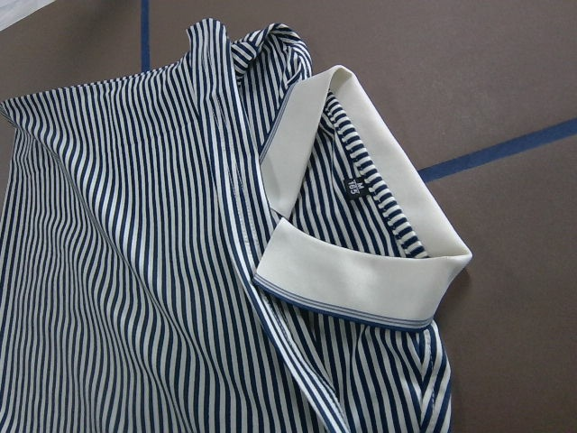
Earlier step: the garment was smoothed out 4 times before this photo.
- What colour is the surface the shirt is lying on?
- Brown
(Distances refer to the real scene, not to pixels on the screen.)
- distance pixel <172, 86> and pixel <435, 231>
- About 26 cm.
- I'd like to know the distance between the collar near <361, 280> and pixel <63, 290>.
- About 24 cm.
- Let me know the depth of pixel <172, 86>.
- About 37 cm.
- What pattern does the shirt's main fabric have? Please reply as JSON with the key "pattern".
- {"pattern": "stripes"}
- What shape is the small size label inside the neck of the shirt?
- Roughly rectangular
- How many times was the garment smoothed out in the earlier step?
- 4 times
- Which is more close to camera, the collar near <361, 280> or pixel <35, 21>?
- The collar near <361, 280>.
